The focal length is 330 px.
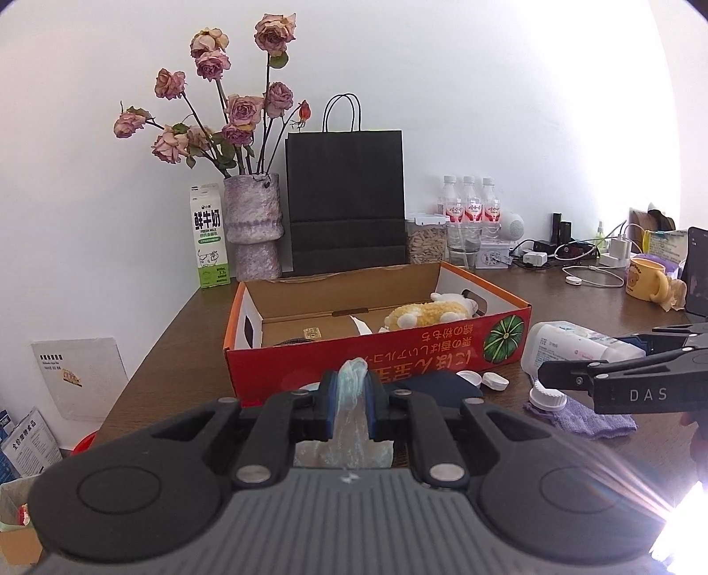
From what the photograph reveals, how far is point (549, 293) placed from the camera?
1.926ft

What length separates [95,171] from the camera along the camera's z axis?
2.136 feet

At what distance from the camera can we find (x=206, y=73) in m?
0.444

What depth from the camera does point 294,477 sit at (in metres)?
0.058

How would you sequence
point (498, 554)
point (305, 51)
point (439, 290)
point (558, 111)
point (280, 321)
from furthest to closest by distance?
1. point (558, 111)
2. point (305, 51)
3. point (439, 290)
4. point (280, 321)
5. point (498, 554)

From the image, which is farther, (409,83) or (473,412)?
(409,83)

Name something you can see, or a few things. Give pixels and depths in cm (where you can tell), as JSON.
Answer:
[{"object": "crumpled translucent pale-green plastic bag", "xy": [352, 385]}, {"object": "lilac cloth", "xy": [593, 416]}, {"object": "green-and-white milk carton", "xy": [209, 239], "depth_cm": 68.4}, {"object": "black paper bag", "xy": [345, 199], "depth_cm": 69.7}, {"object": "white screw-top lid", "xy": [549, 398], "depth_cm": 26.0}]

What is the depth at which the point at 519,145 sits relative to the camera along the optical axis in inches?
32.29

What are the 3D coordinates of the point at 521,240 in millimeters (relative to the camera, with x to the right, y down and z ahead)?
(521, -169, 907)

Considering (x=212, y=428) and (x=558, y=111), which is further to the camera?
(x=558, y=111)

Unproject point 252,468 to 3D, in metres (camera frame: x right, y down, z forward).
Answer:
(-0.021, 0.036, 0.060)

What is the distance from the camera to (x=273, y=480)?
0.057 meters

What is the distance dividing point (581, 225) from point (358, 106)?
2.783 ft

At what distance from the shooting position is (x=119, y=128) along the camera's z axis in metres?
0.470

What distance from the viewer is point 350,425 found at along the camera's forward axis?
0.129 metres

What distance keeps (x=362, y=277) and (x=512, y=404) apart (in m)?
0.304

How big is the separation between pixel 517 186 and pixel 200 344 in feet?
3.006

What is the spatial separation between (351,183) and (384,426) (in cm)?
66.2
